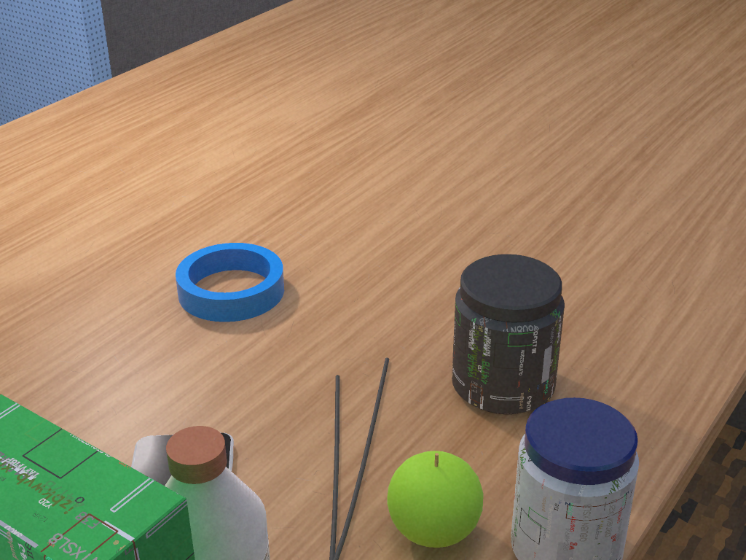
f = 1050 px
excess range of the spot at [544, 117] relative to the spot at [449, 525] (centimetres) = 63
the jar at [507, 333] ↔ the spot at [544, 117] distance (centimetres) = 60
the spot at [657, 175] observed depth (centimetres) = 119
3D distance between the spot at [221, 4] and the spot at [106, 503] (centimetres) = 313
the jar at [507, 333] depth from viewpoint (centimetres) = 79
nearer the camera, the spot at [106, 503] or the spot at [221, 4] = spot at [106, 503]
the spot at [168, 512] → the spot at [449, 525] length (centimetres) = 28
